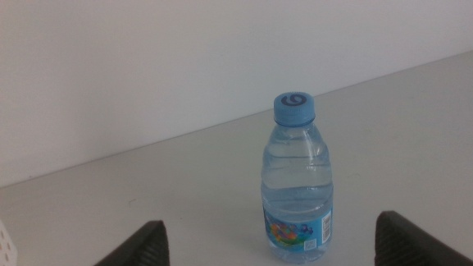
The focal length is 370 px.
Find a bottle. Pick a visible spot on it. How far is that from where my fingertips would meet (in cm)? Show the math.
Where the fingertips would meet: at (277, 238), depth ~ 11.9 cm
Bottle: at (299, 185), depth ~ 30.5 cm
Ahead = object depth - fingertip depth = 30.5 - 11.9 = 18.6 cm
Right of the fingertips ~ 2.4 cm
Down from the fingertips ~ 0.1 cm
Total distance = sqrt(ahead**2 + right**2 + down**2) = sqrt(18.6**2 + 2.4**2 + 0.1**2) = 18.8 cm
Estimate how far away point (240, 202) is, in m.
0.445
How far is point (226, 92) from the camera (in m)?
0.572
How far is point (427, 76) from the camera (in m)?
0.691
